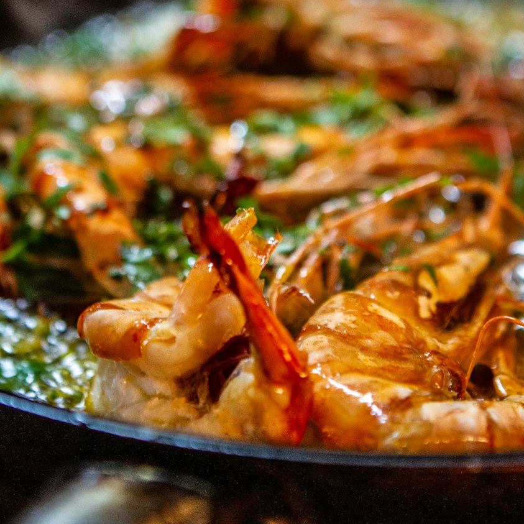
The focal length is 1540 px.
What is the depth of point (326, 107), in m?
0.541
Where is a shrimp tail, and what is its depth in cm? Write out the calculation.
Position in the image: (261, 323)
Edges: (203, 207), (306, 427)
Apparent size = sqrt((306 - 203)^2 + (427 - 207)^2) = 243 px
Actual size: about 5.3 cm
Depth = focal length * actual size / apparent size = 1540 * 5.3 / 243 = 33.6 cm
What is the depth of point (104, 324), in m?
0.359
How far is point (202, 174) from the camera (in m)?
0.477
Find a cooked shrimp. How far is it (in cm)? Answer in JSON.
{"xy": [306, 7], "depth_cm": 57.7}
